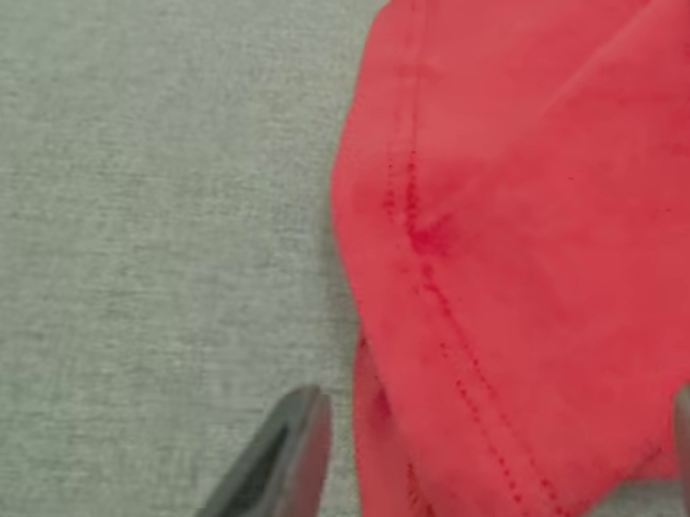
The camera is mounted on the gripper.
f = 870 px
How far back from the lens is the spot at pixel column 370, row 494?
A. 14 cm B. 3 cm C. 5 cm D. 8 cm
A.
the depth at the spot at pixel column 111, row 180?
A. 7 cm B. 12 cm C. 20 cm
C.
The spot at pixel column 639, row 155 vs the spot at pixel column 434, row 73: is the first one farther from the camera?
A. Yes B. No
B.
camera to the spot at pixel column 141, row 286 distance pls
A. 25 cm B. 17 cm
B.
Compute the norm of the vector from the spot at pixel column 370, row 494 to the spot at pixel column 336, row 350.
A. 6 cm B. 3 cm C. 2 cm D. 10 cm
B.
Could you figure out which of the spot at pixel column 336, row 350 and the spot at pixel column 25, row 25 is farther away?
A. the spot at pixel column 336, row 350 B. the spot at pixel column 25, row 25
B.
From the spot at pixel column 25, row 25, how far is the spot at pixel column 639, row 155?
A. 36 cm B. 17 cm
B.
